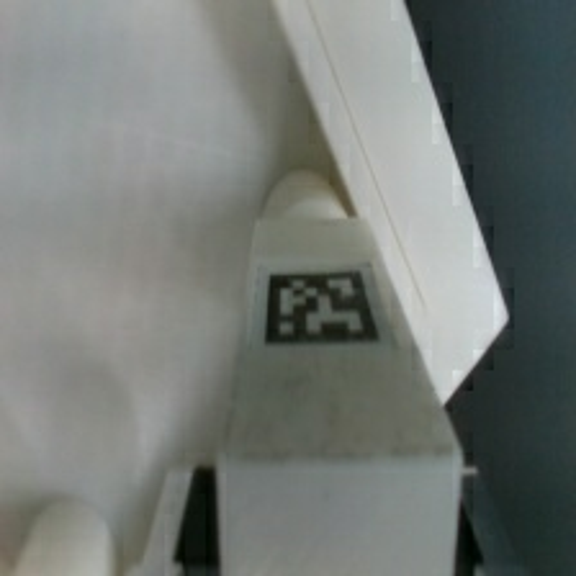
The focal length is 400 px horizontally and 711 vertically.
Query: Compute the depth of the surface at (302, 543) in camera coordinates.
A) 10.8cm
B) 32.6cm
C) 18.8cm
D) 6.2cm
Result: D) 6.2cm
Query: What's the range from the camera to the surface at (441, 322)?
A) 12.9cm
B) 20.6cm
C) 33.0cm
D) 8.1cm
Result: A) 12.9cm
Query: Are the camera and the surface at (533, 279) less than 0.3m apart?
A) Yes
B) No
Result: A) Yes
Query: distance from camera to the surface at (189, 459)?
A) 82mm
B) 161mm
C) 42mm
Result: B) 161mm
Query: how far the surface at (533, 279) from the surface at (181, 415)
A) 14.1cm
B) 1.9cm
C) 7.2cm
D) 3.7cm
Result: A) 14.1cm
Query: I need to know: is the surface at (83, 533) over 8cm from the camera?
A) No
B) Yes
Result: B) Yes
